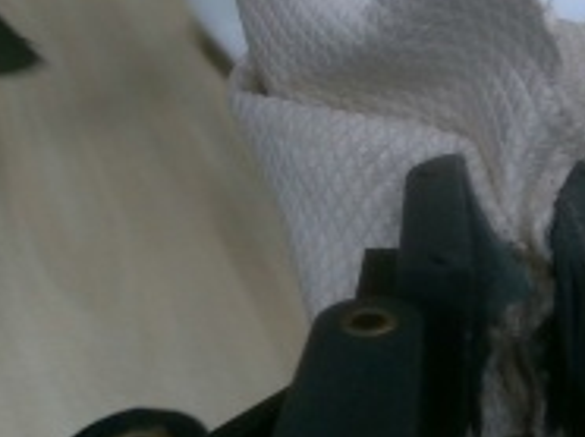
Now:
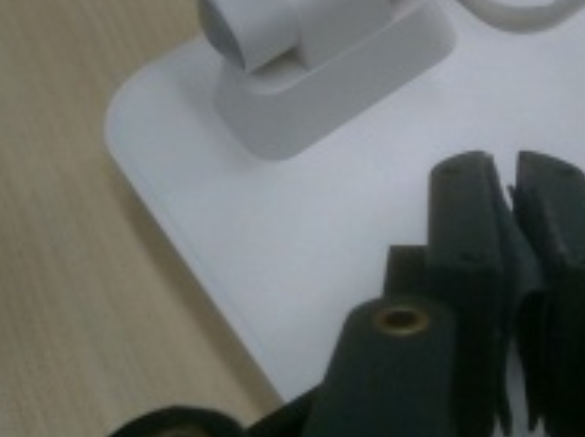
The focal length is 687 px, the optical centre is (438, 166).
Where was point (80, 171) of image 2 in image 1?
[175, 32]
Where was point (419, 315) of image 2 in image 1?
on the gripper
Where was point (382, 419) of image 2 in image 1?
on the gripper
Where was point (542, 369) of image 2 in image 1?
on the gripper
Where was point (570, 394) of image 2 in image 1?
on the gripper
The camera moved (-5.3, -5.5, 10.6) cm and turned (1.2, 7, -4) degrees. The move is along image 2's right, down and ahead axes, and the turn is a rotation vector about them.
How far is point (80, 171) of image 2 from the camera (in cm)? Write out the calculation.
Match in image 1: (175, 32)
Lens distortion: small
Without the rotation = (175, 32) rotated by (-1.2, -7, 4) degrees = (85, 18)
Disparity in y = 18 - 171 = -153 px
Pixels from centre = 18 - 166 = -148 px
Depth = (focal length * move down - pixels from centre * move ahead) / disparity = (687 * (-5.5) - (-148) * 10.6) / (-153) = (-3778.5 - (-1568.8)) / (-153) = -2209.7 / (-153) = 14.4 cm
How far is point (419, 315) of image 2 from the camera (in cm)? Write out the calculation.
Match in image 1: it moves with the camera, so can't triangulate
Depth: about 6.9 cm
